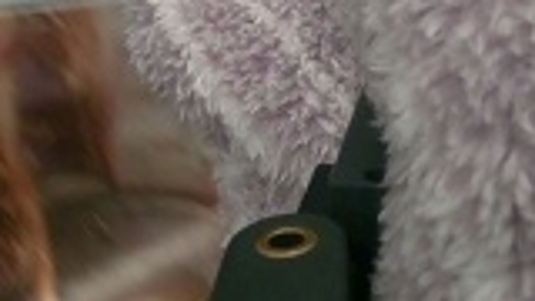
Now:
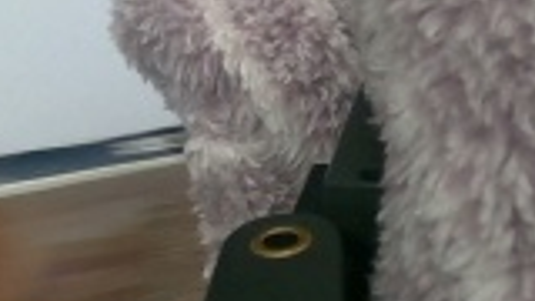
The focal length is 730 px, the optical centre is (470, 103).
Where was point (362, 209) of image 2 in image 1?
on the gripper
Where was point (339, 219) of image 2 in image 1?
on the gripper
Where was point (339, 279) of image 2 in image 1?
on the gripper
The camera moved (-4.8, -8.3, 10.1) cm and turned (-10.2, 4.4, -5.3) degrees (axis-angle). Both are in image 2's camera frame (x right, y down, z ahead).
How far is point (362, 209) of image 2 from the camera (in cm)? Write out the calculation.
Same point in image 1: it moves with the camera, so can't triangulate
Depth by eye ≈ 7.8 cm
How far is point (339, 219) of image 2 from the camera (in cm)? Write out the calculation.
Same point in image 1: it moves with the camera, so can't triangulate
Depth by eye ≈ 7.9 cm
